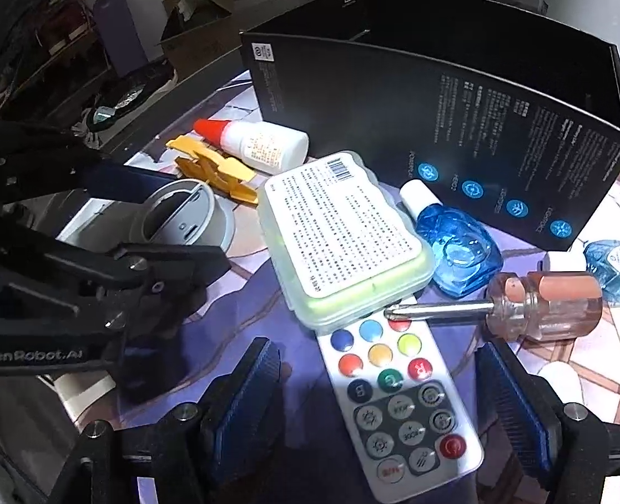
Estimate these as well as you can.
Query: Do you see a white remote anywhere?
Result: Yes
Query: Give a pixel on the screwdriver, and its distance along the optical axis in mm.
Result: (529,305), 95 mm
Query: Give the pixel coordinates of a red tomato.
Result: I'd need a view that shows the red tomato, and this one doesn't.
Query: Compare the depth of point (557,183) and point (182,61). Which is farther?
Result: Out of point (557,183) and point (182,61), the one further from the camera is point (182,61).
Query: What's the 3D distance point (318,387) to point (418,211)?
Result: Taking depth into account, point (318,387) and point (418,211) are 81 mm apart.
